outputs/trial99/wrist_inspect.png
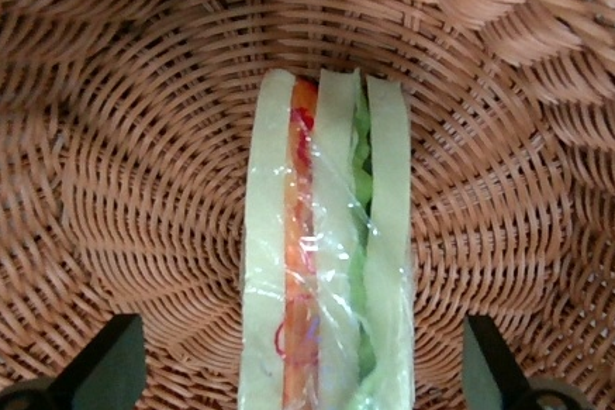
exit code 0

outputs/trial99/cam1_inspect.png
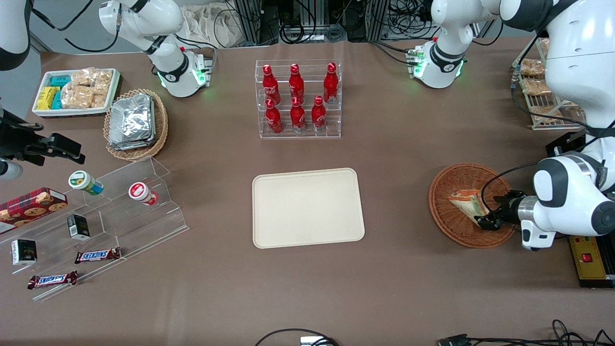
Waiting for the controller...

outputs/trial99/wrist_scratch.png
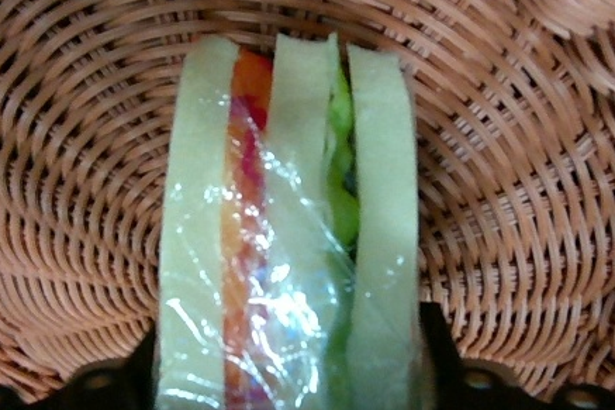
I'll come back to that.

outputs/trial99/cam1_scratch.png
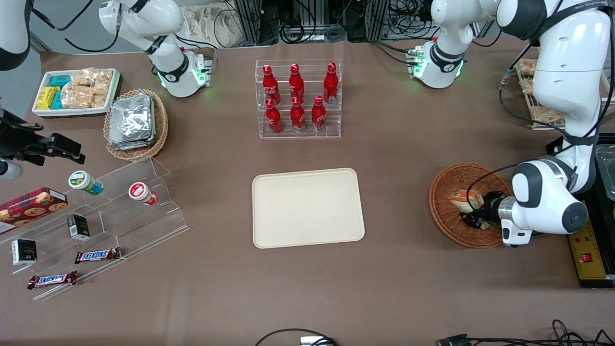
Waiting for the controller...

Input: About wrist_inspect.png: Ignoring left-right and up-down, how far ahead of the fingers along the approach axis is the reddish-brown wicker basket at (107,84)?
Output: 0.055 m
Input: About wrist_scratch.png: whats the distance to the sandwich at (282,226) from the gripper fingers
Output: 0.066 m
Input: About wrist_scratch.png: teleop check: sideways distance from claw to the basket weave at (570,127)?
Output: right: 0.069 m
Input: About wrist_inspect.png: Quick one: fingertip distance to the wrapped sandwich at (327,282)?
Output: 0.015 m
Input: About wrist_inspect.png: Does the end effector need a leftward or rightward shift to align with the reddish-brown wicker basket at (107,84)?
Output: left
